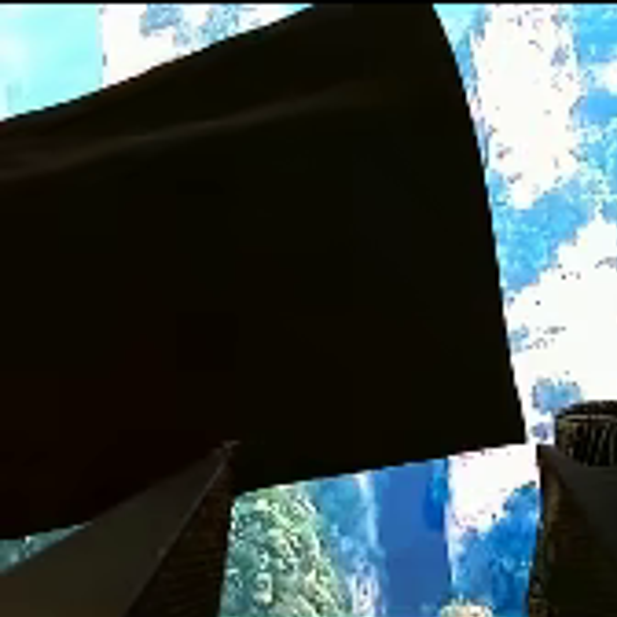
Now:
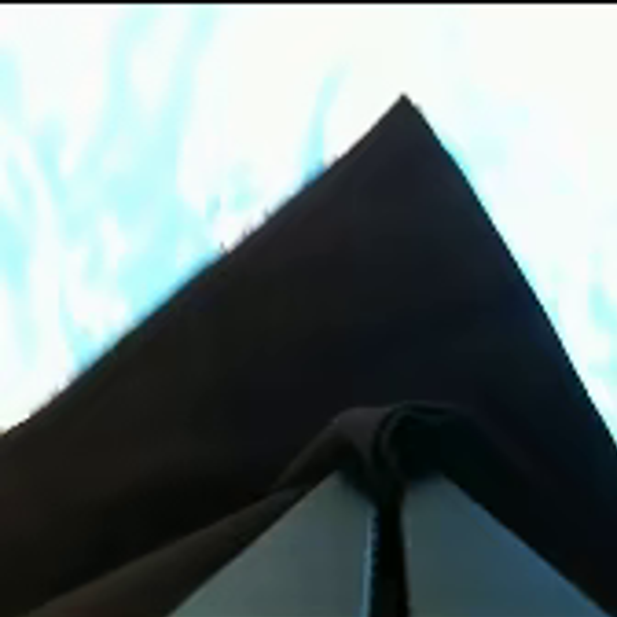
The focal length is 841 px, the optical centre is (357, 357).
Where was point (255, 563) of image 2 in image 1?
on the gripper
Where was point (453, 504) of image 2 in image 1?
on the gripper
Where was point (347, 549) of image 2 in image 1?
on the gripper
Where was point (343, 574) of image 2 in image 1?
on the gripper
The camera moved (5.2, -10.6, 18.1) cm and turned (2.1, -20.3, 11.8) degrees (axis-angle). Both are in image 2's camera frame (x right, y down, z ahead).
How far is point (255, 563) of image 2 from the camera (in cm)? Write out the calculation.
Match in image 1: it moves with the camera, so can't triangulate
Estimated depth ~ 11.4 cm
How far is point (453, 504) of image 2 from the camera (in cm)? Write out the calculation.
Match in image 1: it moves with the camera, so can't triangulate
Estimated depth ~ 13.5 cm
